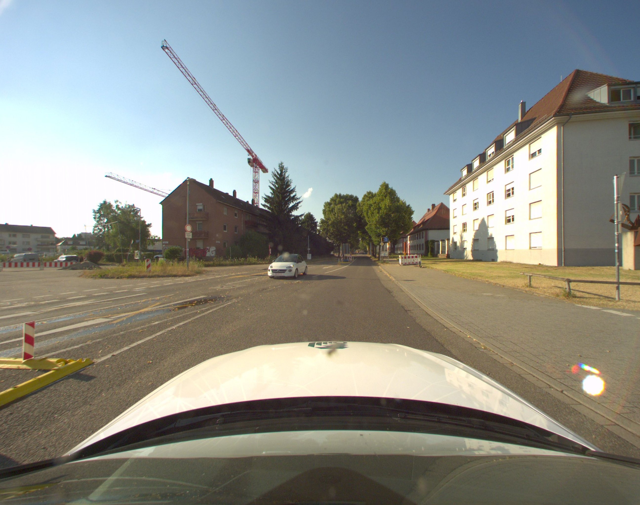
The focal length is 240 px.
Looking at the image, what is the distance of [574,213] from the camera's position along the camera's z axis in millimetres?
18622

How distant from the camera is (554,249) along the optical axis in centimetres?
1916

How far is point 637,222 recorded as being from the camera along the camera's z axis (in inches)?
602

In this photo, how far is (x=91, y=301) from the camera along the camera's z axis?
786cm

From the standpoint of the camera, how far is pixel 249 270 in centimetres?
2057

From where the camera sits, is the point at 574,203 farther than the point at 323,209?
No

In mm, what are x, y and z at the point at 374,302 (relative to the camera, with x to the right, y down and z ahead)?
(1574, 1588, 7495)

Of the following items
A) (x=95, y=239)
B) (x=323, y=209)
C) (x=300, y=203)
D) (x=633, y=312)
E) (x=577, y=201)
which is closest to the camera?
(x=633, y=312)

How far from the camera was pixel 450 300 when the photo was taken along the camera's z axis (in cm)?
758

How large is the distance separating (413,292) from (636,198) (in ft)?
74.3

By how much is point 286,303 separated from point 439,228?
59.0 metres

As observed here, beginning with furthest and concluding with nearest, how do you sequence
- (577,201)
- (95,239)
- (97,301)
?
(95,239) → (577,201) → (97,301)

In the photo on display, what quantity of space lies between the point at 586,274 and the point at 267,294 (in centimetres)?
1776

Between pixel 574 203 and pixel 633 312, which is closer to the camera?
pixel 633 312

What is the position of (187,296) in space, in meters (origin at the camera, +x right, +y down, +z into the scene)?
(-4.88, 1.61, 8.54)

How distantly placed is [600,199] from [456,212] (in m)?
21.7

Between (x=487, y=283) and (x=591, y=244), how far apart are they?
1467 cm

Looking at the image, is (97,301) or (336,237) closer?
(97,301)

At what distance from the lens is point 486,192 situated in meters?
29.7

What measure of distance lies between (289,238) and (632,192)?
3938 centimetres

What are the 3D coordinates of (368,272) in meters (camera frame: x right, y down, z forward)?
(3.62, 1.74, 19.58)

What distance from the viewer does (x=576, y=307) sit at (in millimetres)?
6459

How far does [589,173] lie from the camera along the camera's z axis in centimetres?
1849
